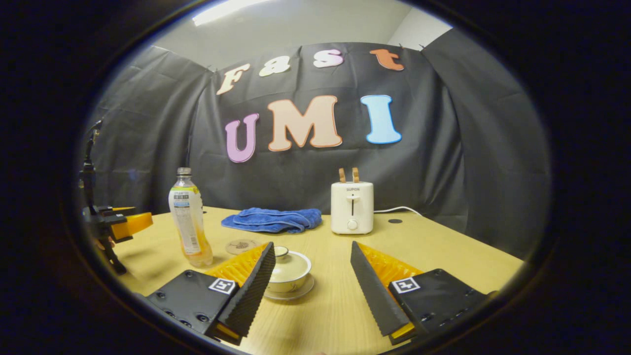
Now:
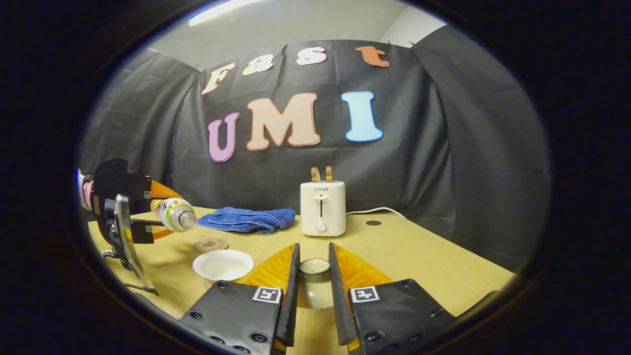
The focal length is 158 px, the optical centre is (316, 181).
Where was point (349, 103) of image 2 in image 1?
[368, 106]
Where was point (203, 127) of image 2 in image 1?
[220, 128]
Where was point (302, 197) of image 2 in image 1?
[334, 197]
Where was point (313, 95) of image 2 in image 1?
[334, 98]
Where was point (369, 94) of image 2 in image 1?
[388, 98]
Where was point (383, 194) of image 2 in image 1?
[402, 194]
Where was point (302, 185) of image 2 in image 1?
[333, 185]
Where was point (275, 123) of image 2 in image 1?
[297, 124]
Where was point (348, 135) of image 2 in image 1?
[369, 137]
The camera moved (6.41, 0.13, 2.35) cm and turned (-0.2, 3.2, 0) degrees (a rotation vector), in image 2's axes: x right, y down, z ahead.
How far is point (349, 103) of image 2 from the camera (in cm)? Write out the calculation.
In image 1: (368, 106)
Lens distortion: too large to triangulate
Depth ≈ 67.5 cm
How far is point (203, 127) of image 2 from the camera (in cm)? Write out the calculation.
In image 1: (220, 128)
Lens distortion: too large to triangulate
Depth ≈ 79.5 cm
